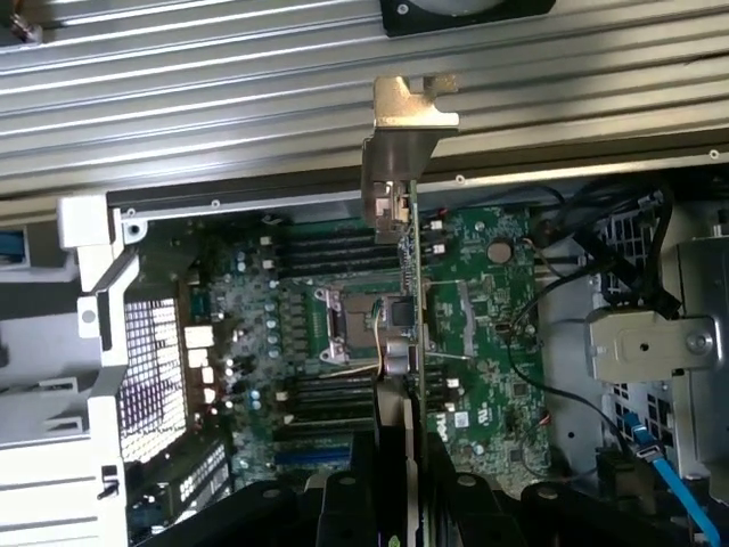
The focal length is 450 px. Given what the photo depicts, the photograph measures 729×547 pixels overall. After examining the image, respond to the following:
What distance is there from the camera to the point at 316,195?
250 millimetres

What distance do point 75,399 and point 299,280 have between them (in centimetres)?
24.7

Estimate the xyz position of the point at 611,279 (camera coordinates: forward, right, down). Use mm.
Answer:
(383, 213, 1)

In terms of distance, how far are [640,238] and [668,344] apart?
80 millimetres

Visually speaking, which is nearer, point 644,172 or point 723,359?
point 644,172

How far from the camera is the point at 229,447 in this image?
1.332 feet

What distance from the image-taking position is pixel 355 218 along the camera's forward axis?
1.309ft

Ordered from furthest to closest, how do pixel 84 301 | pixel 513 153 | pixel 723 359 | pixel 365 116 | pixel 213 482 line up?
pixel 365 116 > pixel 213 482 > pixel 723 359 > pixel 84 301 > pixel 513 153

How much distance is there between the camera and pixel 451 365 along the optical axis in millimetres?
395

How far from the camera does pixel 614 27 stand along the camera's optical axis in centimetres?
41.6

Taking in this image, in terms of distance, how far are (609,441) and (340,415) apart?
0.803 feet

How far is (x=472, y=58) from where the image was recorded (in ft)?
1.383

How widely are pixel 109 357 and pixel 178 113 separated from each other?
26.4 cm

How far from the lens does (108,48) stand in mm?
433

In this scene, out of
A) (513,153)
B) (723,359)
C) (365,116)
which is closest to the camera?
(513,153)

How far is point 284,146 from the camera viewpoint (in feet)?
1.397

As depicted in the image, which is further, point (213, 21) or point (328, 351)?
point (213, 21)

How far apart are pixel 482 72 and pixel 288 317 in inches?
11.50

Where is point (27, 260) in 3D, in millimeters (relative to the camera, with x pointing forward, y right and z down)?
(390, -296, -16)

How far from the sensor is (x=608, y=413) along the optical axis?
0.401 m

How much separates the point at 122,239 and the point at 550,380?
355 millimetres

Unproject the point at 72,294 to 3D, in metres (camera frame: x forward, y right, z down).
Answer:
(0.417, -0.274, 0.015)

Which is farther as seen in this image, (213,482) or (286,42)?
(286,42)
